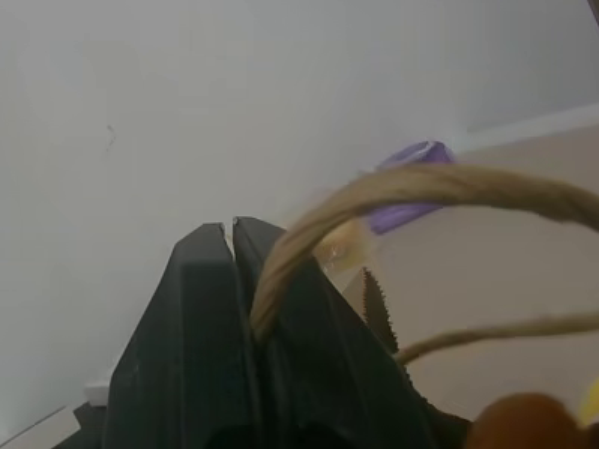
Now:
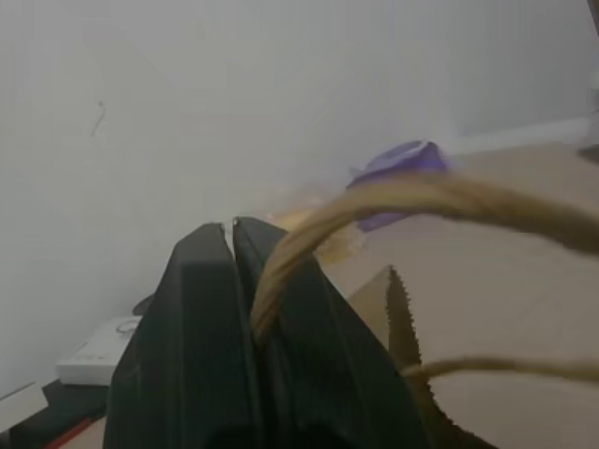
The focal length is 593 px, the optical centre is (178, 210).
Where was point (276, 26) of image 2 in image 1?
[276, 40]
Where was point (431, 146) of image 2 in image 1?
[439, 145]
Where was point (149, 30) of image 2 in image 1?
[152, 55]
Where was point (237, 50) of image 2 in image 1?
[240, 67]
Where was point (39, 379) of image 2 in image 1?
[70, 402]
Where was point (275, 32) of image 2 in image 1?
[275, 46]
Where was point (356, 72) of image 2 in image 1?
[358, 79]
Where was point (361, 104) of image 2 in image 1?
[365, 110]
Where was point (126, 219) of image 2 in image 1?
[143, 241]
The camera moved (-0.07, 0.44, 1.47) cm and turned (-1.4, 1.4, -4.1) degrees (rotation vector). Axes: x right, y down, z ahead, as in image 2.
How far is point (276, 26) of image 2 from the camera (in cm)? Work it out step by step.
Same point in image 1: (276, 40)
Lens distortion: small
Without the rotation = (276, 40) rotated by (1.4, -1.4, 4.1) degrees = (274, 32)
Parallax in y = 32 - 26 = 6 px, too small to triangulate
Depth by eye ≈ 84.2 cm
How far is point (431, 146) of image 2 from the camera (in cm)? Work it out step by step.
Same point in image 1: (439, 145)
Lens distortion: small
Without the rotation = (439, 145) rotated by (1.4, -1.4, 4.1) degrees = (427, 149)
Parallax in x = 427 - 431 = -4 px, too small to triangulate
Depth by eye ≈ 72.9 cm
